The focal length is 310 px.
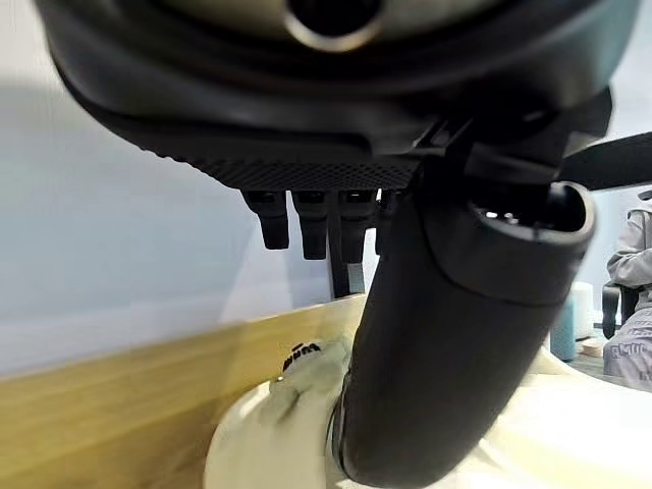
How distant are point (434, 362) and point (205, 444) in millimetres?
191

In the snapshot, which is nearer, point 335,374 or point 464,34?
point 464,34

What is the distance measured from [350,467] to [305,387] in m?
0.041

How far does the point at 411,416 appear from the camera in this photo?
0.254ft

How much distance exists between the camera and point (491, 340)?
2.41 inches

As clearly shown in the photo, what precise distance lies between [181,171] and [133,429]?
0.181 meters

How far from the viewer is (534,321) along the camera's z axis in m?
0.060

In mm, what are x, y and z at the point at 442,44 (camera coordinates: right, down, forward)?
(15, -30, 43)

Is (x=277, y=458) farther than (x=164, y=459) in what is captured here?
No

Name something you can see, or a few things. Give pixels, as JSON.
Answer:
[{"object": "cream slipper", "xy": [276, 438]}]

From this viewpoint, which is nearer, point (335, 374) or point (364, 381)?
point (364, 381)

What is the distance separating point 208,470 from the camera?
177 millimetres

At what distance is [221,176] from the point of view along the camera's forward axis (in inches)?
3.09

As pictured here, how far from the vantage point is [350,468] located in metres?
0.100

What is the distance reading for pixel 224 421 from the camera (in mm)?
195

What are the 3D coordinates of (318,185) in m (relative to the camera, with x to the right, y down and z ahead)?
(-0.006, -0.020, 0.086)

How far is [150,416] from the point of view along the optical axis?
178 mm
